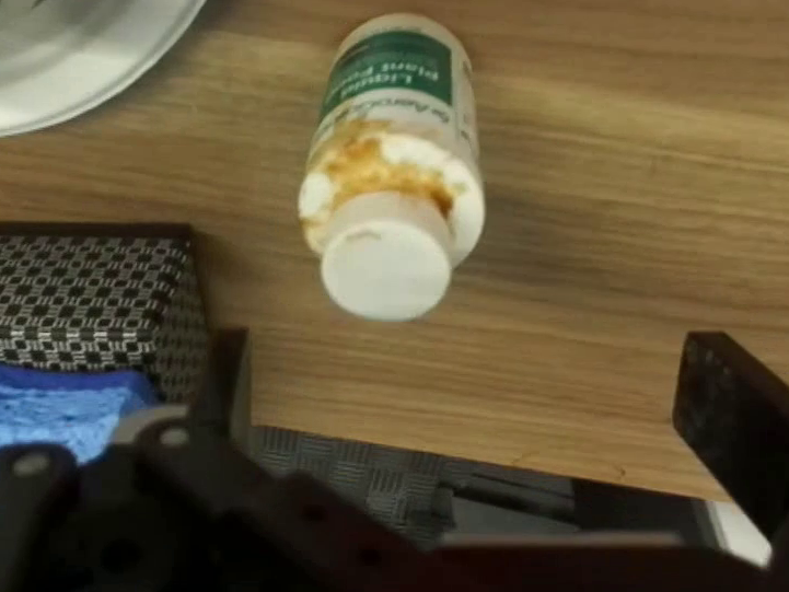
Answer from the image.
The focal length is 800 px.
Operator: How wide does the white bottle near (392, 206) measure in centimeters? Format: JSON
Robot: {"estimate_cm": 3.8}
Operator: The patterned black box near (42, 296) vs the white bottle near (392, 206), which is nearer the lens? Format: JSON
Robot: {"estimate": "white bottle"}
